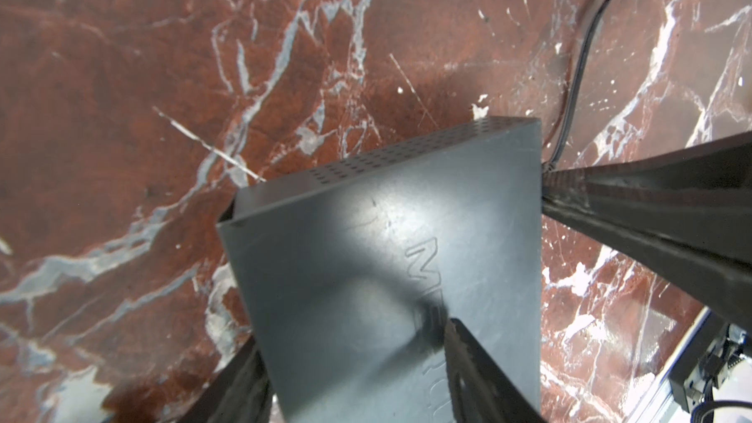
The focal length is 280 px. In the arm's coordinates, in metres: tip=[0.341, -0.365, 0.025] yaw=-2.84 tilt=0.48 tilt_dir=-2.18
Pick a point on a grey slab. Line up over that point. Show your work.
Grey slab: pixel (375, 250)
Where the gripper would land: (360, 338)
Offset right in the picture ≈ -0.001 m
Offset up in the picture ≈ 0.034 m
Picture right, in the arm's axes = (cos(yaw), sin(yaw)) = (cos(-2.84), sin(-2.84)) = (-0.955, -0.297)
Picture up, in the arm's axes = (-sin(yaw), cos(yaw)) = (0.297, -0.955)
Move = offset right * picture right + offset up * picture up = -0.001 * (-0.955, -0.297) + 0.034 * (0.297, -0.955) = (0.011, -0.032) m
Goal = tip + move = (0.341, -0.365) + (0.011, -0.032) = (0.352, -0.397) m
Length of the move = sqrt(0.011^2 + (-0.032)^2) = 0.034 m
Already lined up (within 0.02 m)? 0.034 >= 0.02, so no
